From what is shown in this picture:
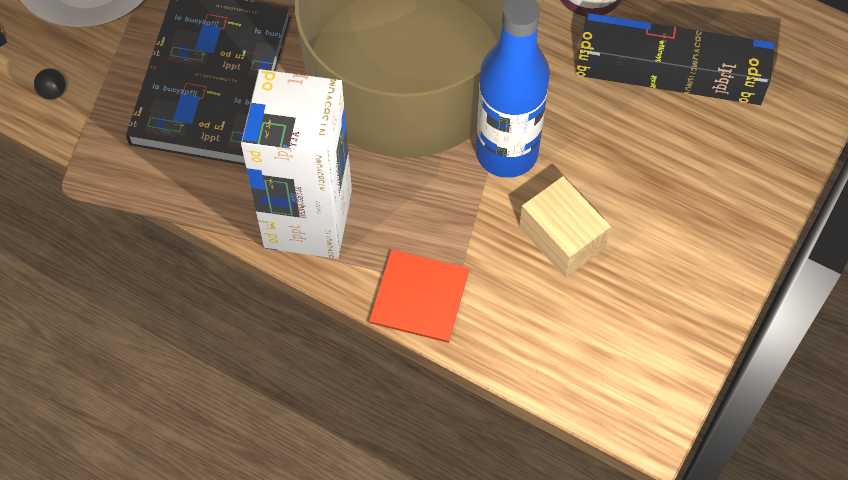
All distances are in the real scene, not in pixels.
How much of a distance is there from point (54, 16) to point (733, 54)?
65.7 centimetres

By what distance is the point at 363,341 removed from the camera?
2.002 m

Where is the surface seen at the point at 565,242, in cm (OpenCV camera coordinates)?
(12.6, 0.2, 132.8)

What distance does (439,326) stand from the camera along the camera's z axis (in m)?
1.334

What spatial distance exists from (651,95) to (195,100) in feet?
1.436

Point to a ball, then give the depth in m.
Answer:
(49, 84), 1.420 m

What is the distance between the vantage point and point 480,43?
146.6 centimetres

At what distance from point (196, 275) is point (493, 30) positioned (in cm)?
73.7

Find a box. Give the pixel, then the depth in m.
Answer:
(298, 162), 1.211 m

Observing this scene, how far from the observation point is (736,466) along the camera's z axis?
1927 mm

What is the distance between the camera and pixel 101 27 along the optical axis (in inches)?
58.28

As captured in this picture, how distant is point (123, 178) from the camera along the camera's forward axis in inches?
55.29

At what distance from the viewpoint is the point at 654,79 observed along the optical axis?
1435 mm

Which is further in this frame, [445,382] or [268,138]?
[445,382]

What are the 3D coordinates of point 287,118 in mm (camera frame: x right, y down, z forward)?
(-110, -98, 1206)

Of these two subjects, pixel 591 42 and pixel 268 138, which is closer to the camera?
pixel 268 138

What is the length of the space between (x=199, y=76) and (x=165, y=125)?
6.1 cm

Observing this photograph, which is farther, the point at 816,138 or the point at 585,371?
the point at 816,138

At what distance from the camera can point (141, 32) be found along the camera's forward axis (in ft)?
4.842
